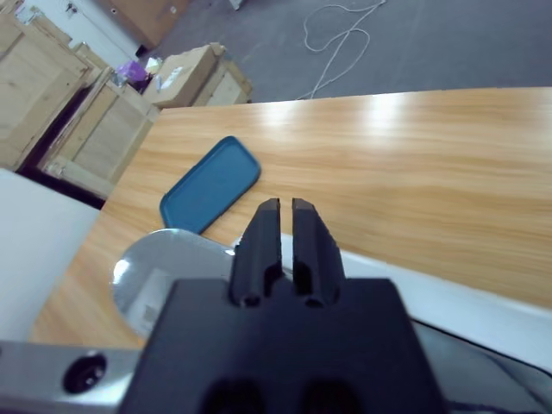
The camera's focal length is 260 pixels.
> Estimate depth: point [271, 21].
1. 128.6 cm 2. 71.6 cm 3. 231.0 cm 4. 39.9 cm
3
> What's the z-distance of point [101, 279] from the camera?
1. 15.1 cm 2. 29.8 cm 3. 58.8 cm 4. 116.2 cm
3
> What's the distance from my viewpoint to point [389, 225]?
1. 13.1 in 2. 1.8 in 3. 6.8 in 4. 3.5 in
1
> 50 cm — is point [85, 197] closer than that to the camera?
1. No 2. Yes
1
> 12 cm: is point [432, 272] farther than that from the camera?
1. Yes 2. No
1
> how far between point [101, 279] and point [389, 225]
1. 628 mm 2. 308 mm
1
